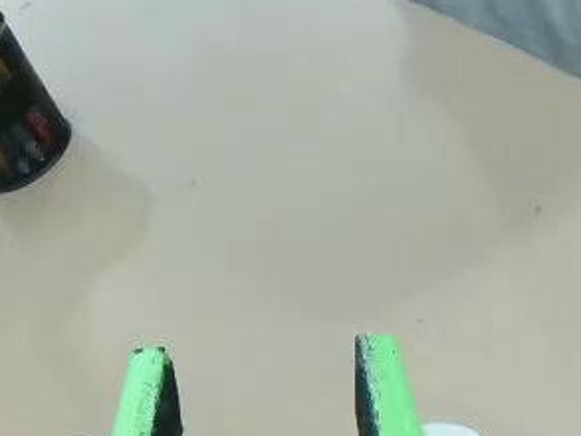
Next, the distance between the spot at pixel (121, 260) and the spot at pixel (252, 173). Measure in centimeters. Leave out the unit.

9.0

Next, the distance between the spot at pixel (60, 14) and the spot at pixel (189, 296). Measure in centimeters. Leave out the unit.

36.5

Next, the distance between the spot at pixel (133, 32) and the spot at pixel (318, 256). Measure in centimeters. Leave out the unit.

28.7

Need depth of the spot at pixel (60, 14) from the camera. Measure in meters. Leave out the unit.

0.611

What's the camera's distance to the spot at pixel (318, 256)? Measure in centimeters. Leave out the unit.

36.5

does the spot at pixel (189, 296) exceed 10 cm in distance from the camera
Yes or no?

Yes

